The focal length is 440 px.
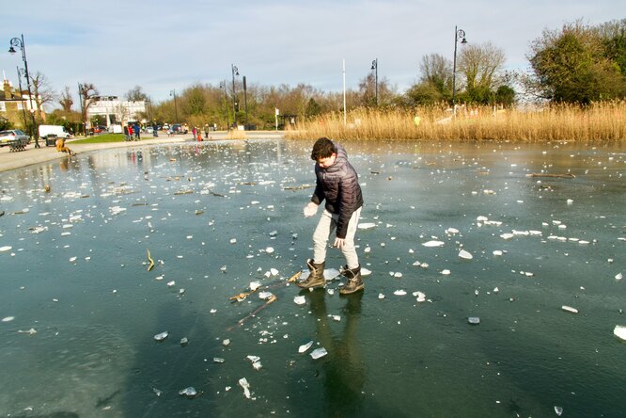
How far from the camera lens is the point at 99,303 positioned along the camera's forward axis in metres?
4.06

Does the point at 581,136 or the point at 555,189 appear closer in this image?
the point at 555,189

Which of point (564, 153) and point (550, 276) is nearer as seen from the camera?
point (550, 276)

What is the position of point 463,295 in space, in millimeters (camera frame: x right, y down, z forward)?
(1360, 775, 3967)

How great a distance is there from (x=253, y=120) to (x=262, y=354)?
72718mm

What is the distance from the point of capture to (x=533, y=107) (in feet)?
76.6

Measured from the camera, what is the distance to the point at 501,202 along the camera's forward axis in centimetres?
783

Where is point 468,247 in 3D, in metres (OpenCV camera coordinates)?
(1.90, 0.46, 5.36)

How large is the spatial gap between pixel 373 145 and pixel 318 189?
788 inches

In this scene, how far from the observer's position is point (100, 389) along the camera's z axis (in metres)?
2.79

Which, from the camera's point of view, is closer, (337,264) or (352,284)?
(352,284)

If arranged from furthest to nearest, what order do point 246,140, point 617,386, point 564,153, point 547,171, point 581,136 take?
point 246,140, point 581,136, point 564,153, point 547,171, point 617,386

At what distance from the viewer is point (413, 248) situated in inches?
212

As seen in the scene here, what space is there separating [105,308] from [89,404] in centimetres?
144

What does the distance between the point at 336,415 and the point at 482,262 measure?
9.69 feet

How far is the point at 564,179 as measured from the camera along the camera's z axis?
10.2 meters

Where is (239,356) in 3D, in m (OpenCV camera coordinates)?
(-0.52, 1.04, 3.11)

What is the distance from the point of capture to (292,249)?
5434 mm

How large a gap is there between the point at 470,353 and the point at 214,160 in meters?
16.5

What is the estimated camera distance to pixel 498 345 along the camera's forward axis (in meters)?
3.14

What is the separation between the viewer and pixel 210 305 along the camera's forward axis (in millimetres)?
3938

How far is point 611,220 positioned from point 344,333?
5.05 metres

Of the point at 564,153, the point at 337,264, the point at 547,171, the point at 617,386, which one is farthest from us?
the point at 564,153
